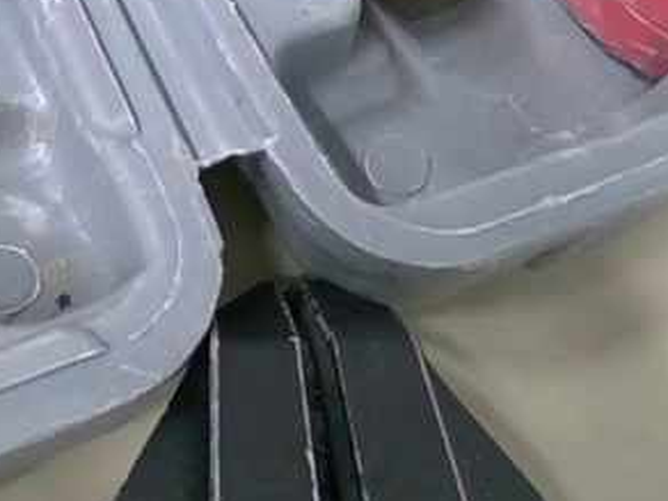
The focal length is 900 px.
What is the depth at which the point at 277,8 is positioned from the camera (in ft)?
0.337

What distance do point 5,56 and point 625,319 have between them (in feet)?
0.252

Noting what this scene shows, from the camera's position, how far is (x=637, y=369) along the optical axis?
0.111 metres

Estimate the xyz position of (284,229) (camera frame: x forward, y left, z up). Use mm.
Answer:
(95, 5, 2)

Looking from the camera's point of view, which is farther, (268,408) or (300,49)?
(300,49)

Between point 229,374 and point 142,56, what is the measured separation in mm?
35

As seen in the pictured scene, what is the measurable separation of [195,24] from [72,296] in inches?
1.27

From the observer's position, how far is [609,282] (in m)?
0.109

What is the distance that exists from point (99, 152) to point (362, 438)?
0.037 m

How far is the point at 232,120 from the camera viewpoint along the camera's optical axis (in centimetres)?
9.0

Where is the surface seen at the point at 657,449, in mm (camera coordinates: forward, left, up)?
(108, -36, -23)

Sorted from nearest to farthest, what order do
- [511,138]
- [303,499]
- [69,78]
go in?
[303,499] < [69,78] < [511,138]

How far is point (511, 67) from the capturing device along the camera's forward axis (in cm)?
12.0

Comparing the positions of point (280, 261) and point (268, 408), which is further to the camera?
point (280, 261)

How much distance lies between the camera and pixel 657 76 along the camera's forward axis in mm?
120

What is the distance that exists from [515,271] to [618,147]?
0.019 metres

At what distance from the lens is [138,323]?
76mm

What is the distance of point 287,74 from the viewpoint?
10.4cm

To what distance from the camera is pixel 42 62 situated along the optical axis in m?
0.092

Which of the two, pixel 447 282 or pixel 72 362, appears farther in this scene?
pixel 447 282

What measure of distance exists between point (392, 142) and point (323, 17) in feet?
0.058

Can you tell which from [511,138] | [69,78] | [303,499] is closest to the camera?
[303,499]

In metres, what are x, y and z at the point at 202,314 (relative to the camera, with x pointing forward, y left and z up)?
(0.078, 0.012, -0.006)
